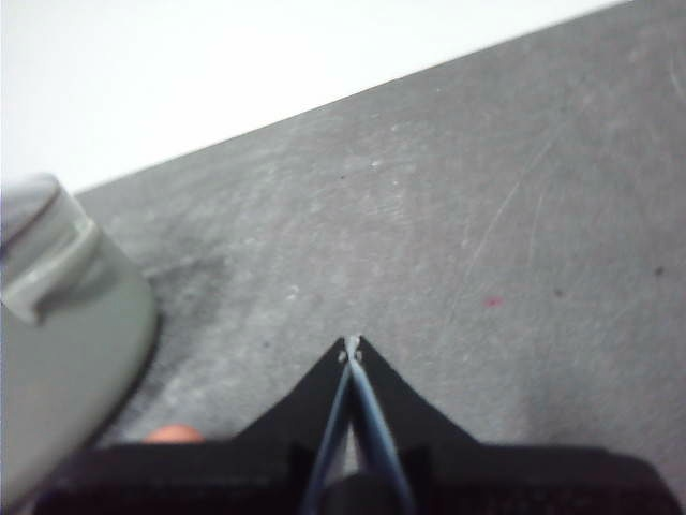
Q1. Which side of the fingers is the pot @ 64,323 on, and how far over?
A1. Left by 6.8 inches.

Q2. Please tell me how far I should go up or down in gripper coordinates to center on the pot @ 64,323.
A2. Down by 2.9 inches.

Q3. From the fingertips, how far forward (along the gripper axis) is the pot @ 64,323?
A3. 5.7 inches.

